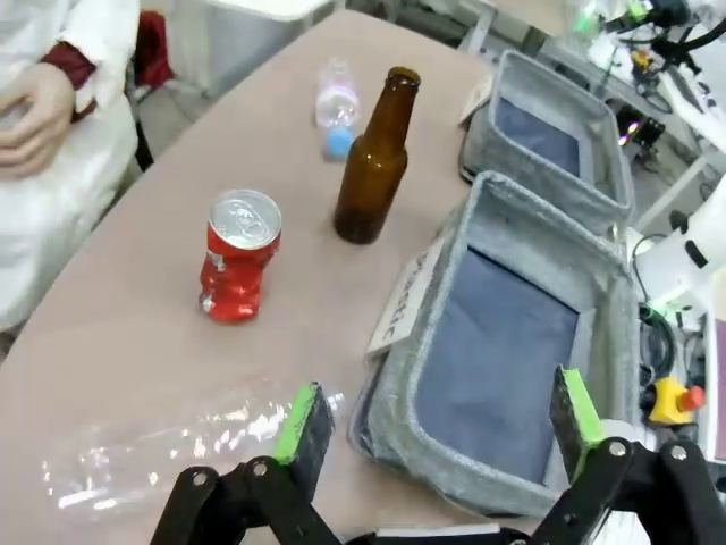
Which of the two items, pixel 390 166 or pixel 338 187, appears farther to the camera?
pixel 338 187

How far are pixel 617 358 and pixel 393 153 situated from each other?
0.979 feet

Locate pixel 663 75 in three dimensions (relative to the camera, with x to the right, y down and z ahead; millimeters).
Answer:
(1404, -949, 1385)

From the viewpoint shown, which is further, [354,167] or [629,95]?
[629,95]

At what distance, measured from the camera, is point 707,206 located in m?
0.530

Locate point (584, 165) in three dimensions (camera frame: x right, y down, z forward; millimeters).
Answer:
(367, -187, 595)

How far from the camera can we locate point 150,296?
1.170ft

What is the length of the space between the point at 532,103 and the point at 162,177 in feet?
1.967

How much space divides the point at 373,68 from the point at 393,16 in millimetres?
2196

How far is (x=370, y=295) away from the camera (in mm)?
407

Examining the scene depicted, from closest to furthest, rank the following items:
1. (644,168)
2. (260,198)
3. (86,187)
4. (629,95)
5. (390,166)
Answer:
1. (260,198)
2. (390,166)
3. (86,187)
4. (629,95)
5. (644,168)

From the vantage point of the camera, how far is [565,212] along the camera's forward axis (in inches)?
18.84

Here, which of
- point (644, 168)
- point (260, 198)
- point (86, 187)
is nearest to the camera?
point (260, 198)

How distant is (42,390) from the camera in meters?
0.286

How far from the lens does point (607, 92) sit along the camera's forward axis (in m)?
1.293

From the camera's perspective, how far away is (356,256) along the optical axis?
426mm

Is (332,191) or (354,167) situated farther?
(332,191)

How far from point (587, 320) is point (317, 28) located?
25.66 inches

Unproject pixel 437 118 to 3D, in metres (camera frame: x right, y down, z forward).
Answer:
(0.112, -0.240, 0.580)

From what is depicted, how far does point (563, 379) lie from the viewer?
121 mm

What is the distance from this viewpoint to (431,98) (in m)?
0.604

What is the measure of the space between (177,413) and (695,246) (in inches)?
31.33

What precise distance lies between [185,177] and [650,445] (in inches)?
31.52
